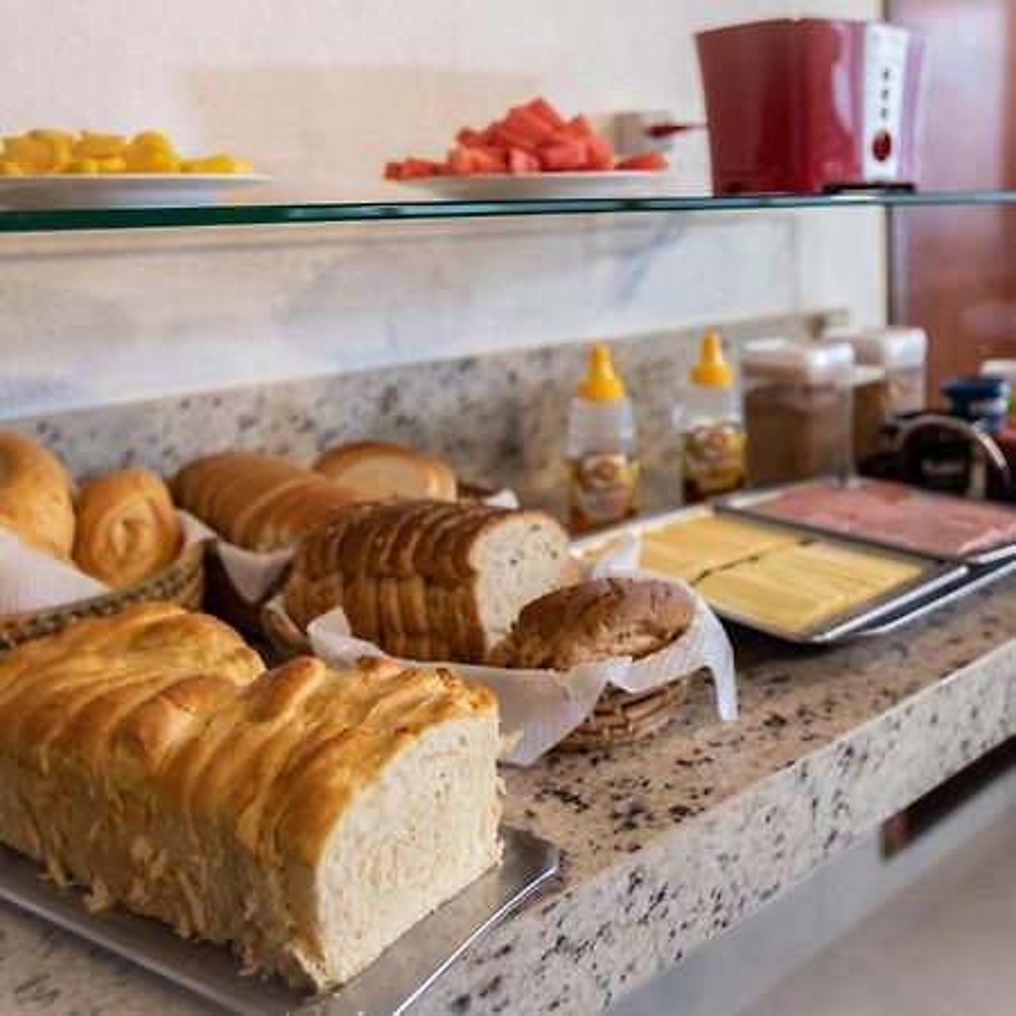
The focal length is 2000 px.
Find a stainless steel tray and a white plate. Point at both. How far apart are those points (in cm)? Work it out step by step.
Stainless steel tray: pixel (834, 624), depth ≈ 162.1 cm
White plate: pixel (547, 186), depth ≈ 169.8 cm
Offset across the image ≈ 43.4 cm
Depth offset = 169.8 - 162.1 = 7.7 cm
Straight-line distance = sqrt(offset across the image^2 + depth offset^2) = sqrt(43.4^2 + 7.7^2) = 44.1 cm
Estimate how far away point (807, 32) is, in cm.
180.4
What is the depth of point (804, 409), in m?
2.058
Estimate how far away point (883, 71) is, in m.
1.864
